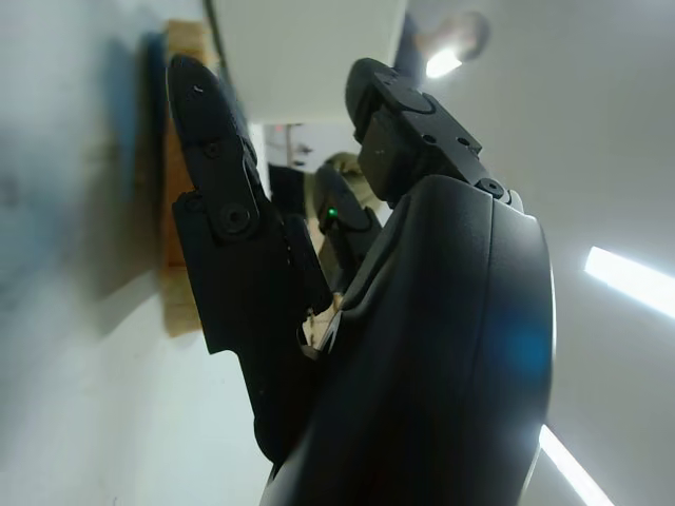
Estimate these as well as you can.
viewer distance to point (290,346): 7 cm
